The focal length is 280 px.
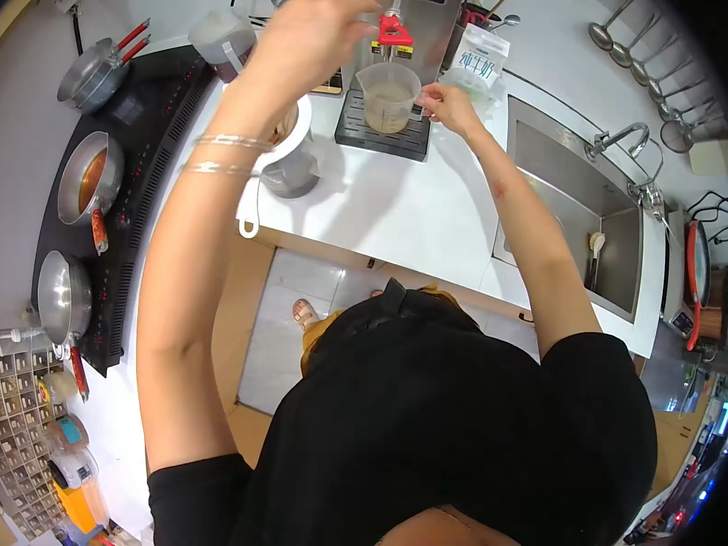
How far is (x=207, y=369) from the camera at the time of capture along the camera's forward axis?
7.83 inches

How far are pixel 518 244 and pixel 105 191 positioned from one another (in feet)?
2.45

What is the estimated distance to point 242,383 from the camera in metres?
1.23

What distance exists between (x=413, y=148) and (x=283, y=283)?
0.96 metres

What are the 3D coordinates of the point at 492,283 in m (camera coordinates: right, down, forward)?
(0.263, 0.020, 0.525)

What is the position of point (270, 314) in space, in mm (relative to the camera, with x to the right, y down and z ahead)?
(-444, 197, 1265)

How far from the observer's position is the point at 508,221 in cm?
34.1

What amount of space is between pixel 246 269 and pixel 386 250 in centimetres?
85.6

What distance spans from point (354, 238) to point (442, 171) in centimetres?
23.0

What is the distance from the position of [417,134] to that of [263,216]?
0.34 metres

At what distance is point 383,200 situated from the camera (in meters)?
0.53

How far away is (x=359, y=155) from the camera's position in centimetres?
52.7

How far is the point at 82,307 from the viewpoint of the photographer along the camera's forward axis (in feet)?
1.18

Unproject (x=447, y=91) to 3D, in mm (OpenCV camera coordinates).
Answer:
(135, -274, 346)

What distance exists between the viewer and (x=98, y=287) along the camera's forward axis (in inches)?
15.73

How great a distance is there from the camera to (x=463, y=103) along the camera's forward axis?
336 mm

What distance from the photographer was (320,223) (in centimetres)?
51.5
